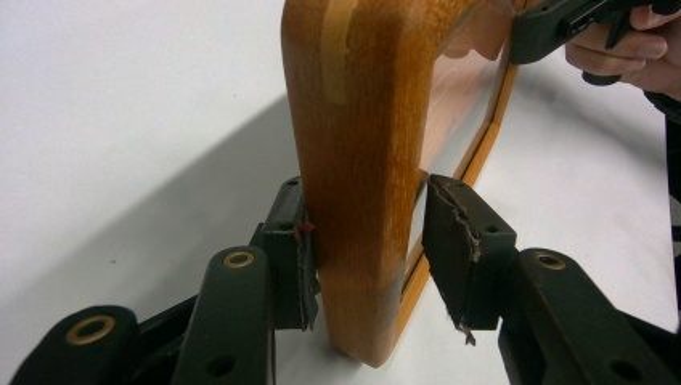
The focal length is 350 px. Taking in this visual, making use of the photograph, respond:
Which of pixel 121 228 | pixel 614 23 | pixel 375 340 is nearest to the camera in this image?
pixel 375 340

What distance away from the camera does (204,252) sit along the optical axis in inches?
5.31

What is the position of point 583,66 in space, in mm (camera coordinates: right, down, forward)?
(154, -80, 219)

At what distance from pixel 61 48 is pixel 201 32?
2.61 inches

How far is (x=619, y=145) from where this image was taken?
287 mm

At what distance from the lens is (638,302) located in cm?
19.8

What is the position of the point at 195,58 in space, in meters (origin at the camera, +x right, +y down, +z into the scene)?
(-0.078, -0.072, 0.185)

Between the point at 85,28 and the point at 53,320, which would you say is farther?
the point at 85,28

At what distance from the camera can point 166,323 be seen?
0.065m

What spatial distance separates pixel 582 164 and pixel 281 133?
221mm

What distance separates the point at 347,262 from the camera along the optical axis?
0.275 ft

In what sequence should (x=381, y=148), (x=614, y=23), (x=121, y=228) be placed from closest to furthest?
(x=381, y=148) < (x=121, y=228) < (x=614, y=23)

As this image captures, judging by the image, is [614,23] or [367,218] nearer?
[367,218]

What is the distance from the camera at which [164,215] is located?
137mm

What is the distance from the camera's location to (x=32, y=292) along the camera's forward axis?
111 mm

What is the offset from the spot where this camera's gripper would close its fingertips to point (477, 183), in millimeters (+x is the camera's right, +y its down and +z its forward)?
(72, -7, 95)

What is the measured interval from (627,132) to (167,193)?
0.365 m

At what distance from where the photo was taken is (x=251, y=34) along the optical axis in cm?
20.9

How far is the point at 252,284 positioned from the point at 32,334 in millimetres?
93

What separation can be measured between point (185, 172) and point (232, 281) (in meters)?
0.101

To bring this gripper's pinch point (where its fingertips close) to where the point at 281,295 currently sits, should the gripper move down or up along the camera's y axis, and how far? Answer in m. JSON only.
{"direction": "down", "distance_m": 0.021}

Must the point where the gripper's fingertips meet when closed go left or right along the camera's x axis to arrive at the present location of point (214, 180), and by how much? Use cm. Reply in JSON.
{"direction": "left", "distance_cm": 6.5}

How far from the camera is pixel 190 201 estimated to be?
14.4 centimetres

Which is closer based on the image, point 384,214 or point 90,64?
point 384,214

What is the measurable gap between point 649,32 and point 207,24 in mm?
249

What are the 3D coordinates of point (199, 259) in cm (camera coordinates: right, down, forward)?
(-5.4, 2.5, 13.3)

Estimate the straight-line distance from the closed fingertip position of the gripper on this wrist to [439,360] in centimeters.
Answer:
8.1
